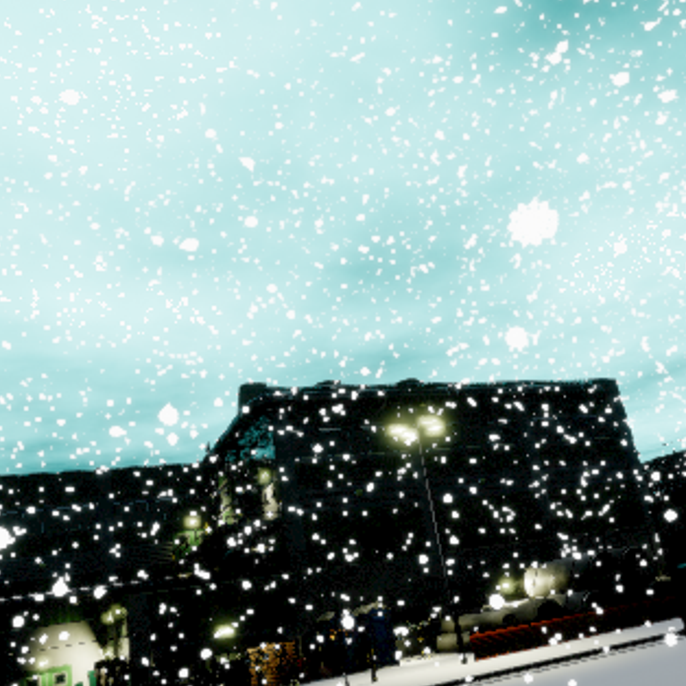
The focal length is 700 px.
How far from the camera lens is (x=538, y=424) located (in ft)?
146

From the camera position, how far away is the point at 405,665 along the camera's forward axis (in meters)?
32.2

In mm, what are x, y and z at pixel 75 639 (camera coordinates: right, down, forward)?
(-17237, 19339, 43845)

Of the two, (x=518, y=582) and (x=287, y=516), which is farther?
(x=518, y=582)

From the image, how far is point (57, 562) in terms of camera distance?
45.4m

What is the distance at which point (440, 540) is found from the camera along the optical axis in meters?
28.4

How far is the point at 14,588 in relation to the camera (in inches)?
1726

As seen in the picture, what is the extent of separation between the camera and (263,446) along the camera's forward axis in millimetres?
39801

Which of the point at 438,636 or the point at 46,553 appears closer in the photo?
the point at 438,636

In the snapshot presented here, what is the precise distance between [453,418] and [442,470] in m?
3.48

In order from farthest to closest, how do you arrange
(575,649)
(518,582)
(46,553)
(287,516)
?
(46,553)
(518,582)
(287,516)
(575,649)

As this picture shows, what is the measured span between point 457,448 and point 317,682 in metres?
16.0

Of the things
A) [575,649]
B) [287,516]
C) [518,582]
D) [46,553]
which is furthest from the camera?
[46,553]

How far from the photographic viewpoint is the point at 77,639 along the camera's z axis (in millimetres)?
43905

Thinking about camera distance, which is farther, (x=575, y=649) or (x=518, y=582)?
(x=518, y=582)

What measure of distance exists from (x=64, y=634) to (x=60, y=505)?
1683 inches

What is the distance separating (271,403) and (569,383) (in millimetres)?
21363

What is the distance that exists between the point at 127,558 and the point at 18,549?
22.6 ft

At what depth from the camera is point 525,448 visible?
4284cm

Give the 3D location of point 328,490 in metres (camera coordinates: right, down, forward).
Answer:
(-0.75, 8.20, 37.24)

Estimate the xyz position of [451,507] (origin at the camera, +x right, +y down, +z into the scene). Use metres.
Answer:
(6.23, 9.72, 39.50)

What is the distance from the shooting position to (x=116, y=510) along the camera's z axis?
48.2 meters

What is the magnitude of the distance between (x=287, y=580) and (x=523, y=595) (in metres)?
14.1
